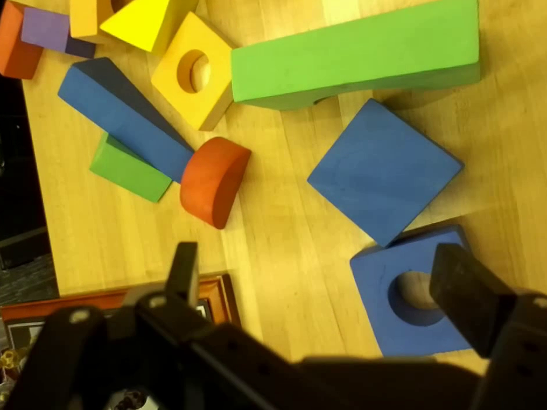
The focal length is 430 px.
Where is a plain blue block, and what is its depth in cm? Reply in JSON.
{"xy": [384, 171], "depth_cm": 29.6}
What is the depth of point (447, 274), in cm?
14.9
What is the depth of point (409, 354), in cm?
30.3
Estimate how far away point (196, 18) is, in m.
0.37
